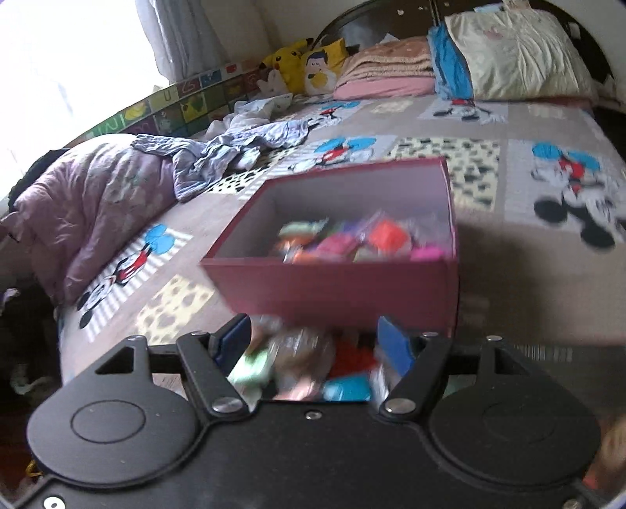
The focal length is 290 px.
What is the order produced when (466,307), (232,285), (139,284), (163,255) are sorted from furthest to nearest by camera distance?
1. (163,255)
2. (139,284)
3. (232,285)
4. (466,307)

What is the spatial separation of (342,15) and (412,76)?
81.4 cm

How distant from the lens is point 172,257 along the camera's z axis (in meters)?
0.573

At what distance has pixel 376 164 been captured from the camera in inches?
15.02

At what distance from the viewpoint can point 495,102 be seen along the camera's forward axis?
30.47 inches

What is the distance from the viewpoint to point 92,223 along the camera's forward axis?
689 millimetres

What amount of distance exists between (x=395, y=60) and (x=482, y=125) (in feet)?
2.248

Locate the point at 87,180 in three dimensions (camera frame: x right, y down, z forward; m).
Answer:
(-0.719, -0.230, 0.696)

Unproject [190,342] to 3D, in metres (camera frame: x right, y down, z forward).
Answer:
(-0.040, 0.029, 0.086)

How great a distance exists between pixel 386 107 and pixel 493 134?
48.8 cm

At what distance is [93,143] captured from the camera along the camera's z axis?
0.808 meters

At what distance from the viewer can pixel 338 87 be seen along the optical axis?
1289 mm

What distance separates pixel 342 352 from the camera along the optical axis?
28.9 cm

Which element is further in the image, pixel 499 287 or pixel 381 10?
pixel 381 10

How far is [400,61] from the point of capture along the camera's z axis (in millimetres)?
1051

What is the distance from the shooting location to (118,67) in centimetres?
100.2

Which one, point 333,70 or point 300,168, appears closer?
point 300,168

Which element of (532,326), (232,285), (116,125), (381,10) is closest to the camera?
(532,326)

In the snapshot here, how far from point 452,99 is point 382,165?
0.773 metres

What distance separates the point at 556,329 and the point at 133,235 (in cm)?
97.2

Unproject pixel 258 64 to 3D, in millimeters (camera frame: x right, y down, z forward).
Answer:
(-373, -1277, 1648)

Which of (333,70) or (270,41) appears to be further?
(270,41)

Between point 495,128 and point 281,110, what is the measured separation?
43.75 inches
